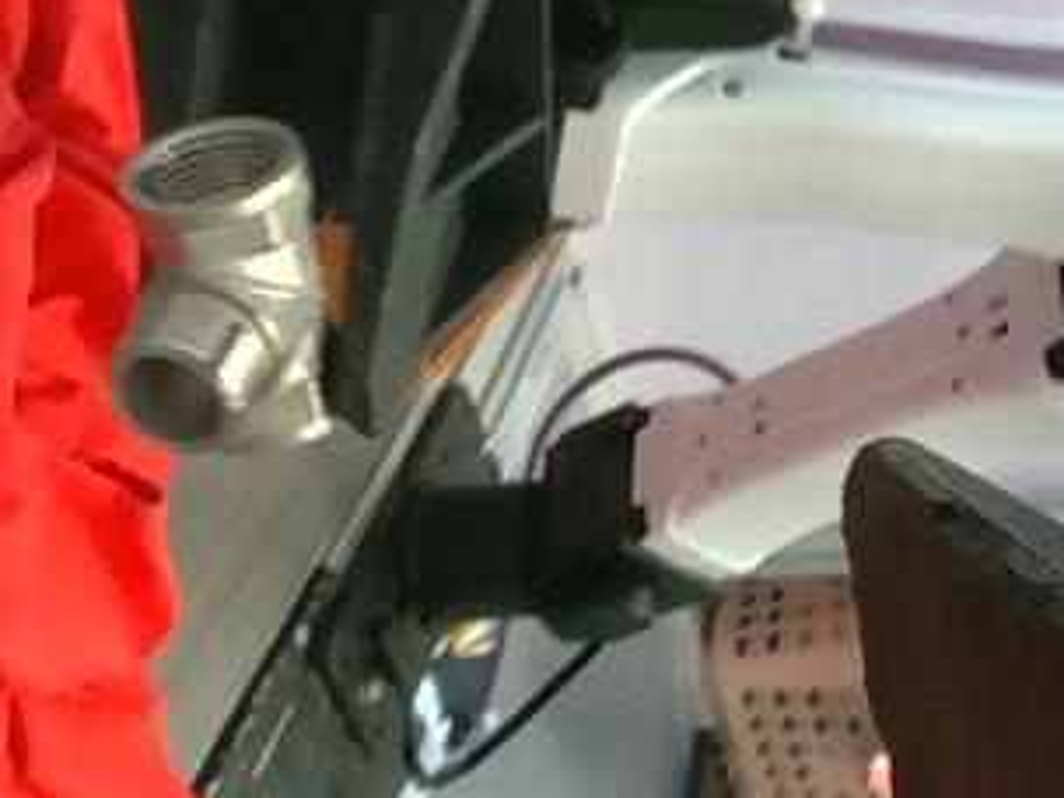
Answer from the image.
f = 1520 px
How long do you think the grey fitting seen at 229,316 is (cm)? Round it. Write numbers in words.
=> Five centimetres.
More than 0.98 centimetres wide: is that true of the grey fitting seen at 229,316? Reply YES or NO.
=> YES.
